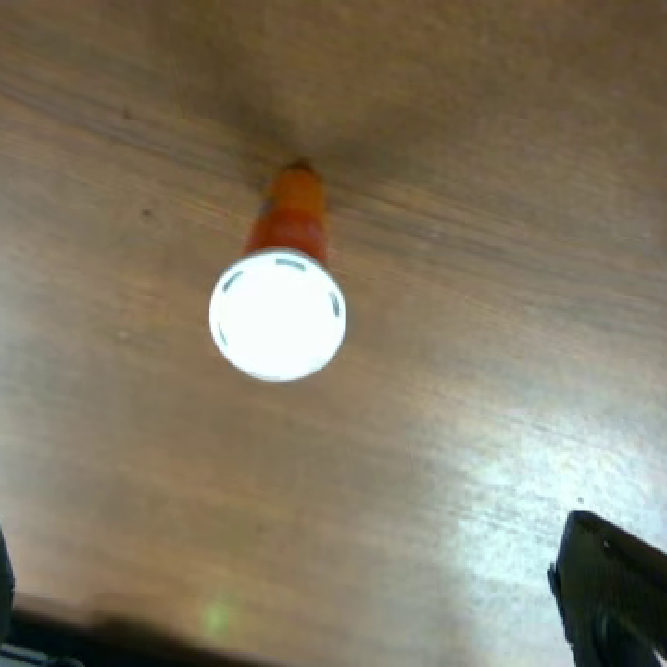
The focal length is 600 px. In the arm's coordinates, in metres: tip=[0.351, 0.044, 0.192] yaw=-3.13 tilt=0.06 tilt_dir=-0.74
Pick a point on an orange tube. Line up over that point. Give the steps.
Orange tube: at (293, 225)
Where the gripper would land: (297, 363)
Offset right in the image ≈ -0.004 m
Offset up in the image ≈ 0.027 m
Image right, in the arm's axes = (cos(yaw), sin(yaw)) = (cos(-3.13), sin(-3.13)) = (-1.000, -0.012)
Image up, in the arm's axes = (-sin(yaw), cos(yaw)) = (0.012, -1.000)
Move = offset right × image right + offset up × image up = -0.004 × (-1.000, -0.012) + 0.027 × (0.012, -1.000) = (0.004, -0.027) m
New position = tip + move = (0.351, 0.044) + (0.004, -0.027) = (0.355, 0.017) m
Distance to move = √(0.004² + (-0.027)²) = 0.027 m
Lined up before the move (within 0.02 m)? 0.027 ≥ 0.02, so no
